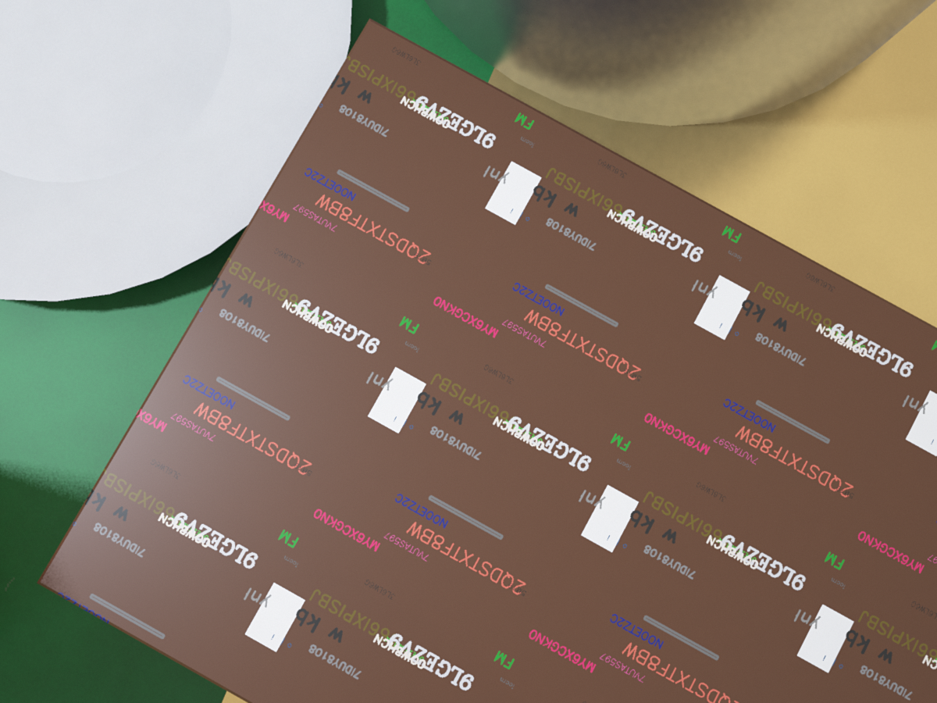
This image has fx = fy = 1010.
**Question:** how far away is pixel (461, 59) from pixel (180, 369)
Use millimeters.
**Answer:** 138 millimeters

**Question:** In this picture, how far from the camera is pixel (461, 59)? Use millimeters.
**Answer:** The camera is 317 millimeters from pixel (461, 59).

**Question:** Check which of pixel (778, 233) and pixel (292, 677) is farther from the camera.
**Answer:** It's pixel (778, 233).

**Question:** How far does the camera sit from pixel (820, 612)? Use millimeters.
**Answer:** The depth is 242 millimeters.

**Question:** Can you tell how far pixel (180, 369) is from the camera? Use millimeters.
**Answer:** 244 millimeters from the camera.

